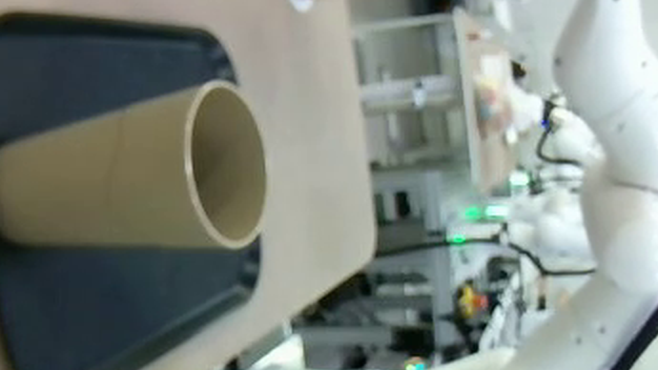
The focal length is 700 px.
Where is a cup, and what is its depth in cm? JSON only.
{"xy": [164, 172], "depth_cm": 32.2}
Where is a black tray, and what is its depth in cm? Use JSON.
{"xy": [88, 315], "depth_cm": 48.7}
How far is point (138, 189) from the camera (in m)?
0.334
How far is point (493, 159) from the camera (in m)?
2.133
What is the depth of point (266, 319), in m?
0.729
